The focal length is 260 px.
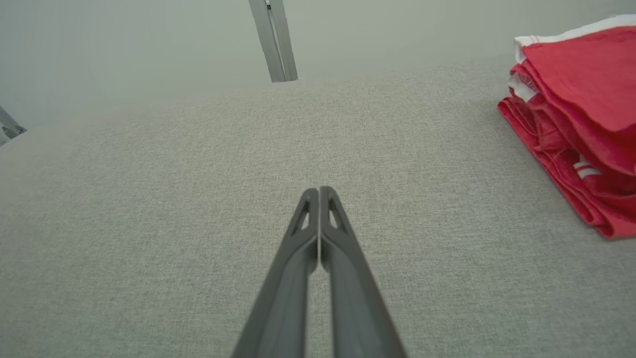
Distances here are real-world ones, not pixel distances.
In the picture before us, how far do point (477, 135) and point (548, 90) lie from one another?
6.6cm

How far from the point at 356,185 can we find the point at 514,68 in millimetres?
175

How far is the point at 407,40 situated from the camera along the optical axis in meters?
0.633

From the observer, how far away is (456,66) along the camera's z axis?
379 millimetres

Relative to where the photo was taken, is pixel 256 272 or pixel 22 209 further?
pixel 22 209

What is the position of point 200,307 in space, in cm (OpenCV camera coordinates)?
(-8.2, 9.0, 18.1)

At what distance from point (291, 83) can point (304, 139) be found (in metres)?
0.171

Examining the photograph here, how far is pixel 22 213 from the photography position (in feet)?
0.895

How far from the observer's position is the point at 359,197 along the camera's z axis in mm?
223

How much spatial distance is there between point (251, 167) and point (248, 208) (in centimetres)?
5.2

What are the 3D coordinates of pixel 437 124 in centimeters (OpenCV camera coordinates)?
(12.4, -5.7, 27.6)

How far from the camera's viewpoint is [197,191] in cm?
25.2

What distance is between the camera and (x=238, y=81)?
727 mm

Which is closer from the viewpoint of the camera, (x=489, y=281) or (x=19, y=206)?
(x=489, y=281)

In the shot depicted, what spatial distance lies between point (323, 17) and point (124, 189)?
56.1 cm

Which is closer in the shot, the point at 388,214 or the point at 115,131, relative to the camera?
the point at 388,214

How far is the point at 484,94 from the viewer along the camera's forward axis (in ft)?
1.013

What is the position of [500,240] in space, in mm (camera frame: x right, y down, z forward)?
(127, 43, 185)

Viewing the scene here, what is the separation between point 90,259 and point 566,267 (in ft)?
1.186

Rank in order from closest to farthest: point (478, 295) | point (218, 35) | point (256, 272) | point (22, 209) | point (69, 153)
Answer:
point (478, 295) < point (256, 272) < point (22, 209) < point (69, 153) < point (218, 35)

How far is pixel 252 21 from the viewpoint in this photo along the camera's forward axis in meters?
0.620

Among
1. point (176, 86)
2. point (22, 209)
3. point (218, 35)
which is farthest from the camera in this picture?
point (176, 86)

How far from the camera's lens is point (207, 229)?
0.723ft
